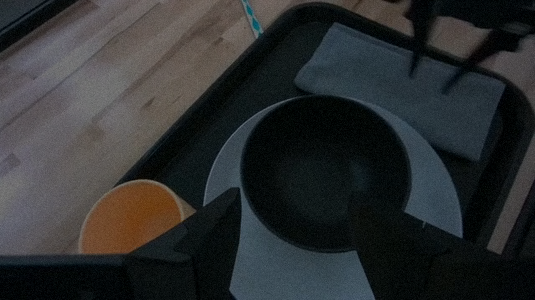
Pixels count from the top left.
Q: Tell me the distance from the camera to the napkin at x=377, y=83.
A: 0.368 m
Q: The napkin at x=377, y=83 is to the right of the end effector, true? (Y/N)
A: Y
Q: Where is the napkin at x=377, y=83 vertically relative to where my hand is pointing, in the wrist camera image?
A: 0.018 m up
